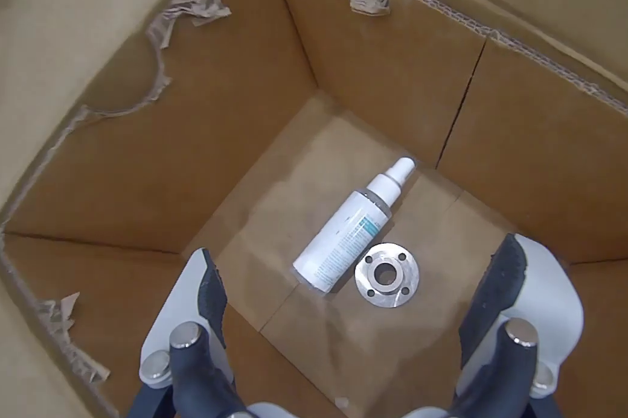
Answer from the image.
The image puts the round metal flange at a depth of 26.1 cm.
In reality, the spray bottle is 3.9 cm wide.
Between the spray bottle seen at [346, 229] and the round metal flange seen at [388, 274], the distance is 6.0 cm.
Lengthwise, the spray bottle comes in at around 13.5 cm.
